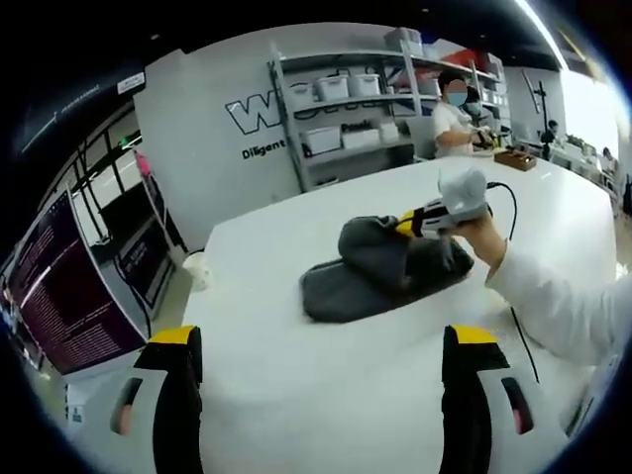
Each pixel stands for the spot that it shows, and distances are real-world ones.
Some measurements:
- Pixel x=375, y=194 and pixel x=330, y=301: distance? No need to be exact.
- approx. 21 in
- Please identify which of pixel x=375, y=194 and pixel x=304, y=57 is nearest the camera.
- pixel x=375, y=194
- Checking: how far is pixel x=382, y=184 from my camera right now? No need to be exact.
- approx. 34 in
